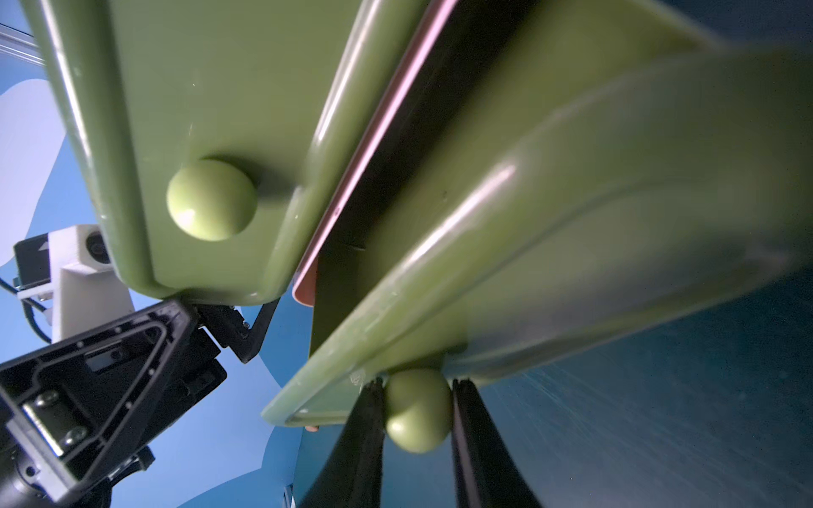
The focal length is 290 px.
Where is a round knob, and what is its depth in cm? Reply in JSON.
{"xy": [210, 193], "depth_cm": 8.0}
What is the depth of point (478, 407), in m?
0.079
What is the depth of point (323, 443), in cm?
48.6
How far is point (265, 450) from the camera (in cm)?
63.4
